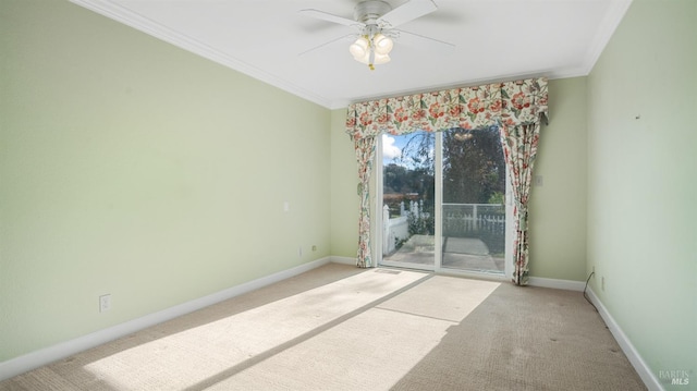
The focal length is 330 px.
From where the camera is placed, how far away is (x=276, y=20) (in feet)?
8.71

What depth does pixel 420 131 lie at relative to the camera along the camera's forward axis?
15.5ft

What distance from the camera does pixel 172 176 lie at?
9.71 ft

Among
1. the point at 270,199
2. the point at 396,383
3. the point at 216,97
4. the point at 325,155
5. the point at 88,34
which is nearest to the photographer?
the point at 396,383

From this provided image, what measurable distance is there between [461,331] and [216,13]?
3178 mm

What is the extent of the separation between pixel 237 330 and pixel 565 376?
234 centimetres

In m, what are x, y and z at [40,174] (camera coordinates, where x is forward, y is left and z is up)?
(2.17, 2.02, 0.14)

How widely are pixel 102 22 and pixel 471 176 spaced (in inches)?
161

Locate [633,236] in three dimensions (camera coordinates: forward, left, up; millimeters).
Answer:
(2219, -1910, -278)

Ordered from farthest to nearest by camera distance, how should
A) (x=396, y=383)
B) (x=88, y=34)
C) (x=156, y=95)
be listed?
1. (x=156, y=95)
2. (x=88, y=34)
3. (x=396, y=383)

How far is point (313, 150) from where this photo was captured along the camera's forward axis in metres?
4.86

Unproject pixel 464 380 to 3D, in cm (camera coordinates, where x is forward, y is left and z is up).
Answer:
(200, -70, -112)

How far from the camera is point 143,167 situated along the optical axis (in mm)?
2730

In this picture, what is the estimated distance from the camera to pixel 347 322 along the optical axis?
288 cm

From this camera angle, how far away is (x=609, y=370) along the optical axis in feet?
6.90

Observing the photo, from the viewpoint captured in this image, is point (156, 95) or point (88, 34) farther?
point (156, 95)

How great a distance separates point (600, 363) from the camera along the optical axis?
86.4 inches

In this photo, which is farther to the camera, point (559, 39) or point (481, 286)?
point (481, 286)

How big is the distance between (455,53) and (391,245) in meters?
2.80

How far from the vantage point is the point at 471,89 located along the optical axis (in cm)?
413

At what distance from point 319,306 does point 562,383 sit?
2038 millimetres

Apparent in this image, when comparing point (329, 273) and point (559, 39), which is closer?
point (559, 39)

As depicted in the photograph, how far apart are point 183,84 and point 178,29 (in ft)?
1.49
